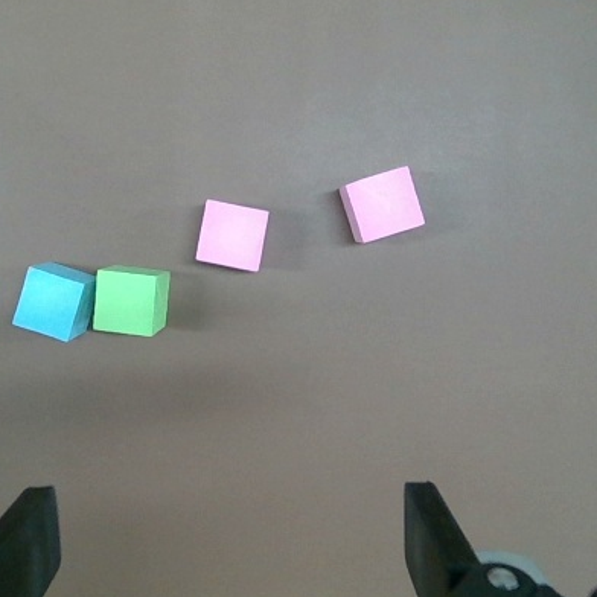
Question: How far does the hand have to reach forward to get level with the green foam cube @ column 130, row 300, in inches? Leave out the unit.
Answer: 16.2

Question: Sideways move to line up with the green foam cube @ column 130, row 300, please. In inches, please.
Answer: left 4.8

